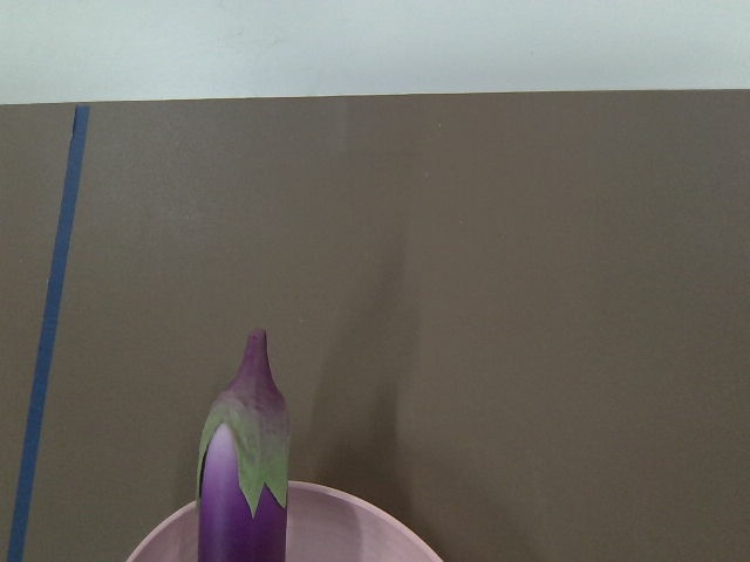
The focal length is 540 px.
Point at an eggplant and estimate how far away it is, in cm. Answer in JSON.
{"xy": [243, 456], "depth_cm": 21.4}
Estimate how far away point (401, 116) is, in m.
0.30
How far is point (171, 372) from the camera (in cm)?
30.8
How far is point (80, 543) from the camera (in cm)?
30.4
